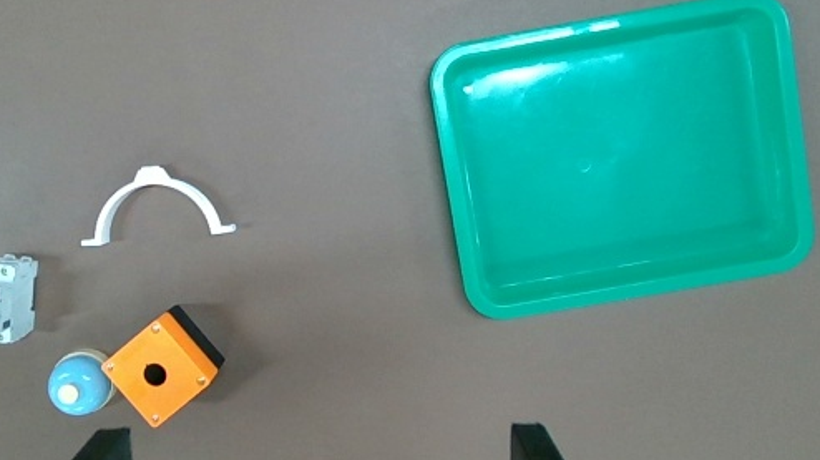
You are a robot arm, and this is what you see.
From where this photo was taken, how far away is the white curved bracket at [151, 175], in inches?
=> 24.6 in
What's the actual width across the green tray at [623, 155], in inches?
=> 12.9 in
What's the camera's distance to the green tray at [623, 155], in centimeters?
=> 62.4 cm
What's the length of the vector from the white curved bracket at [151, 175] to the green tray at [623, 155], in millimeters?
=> 459 mm
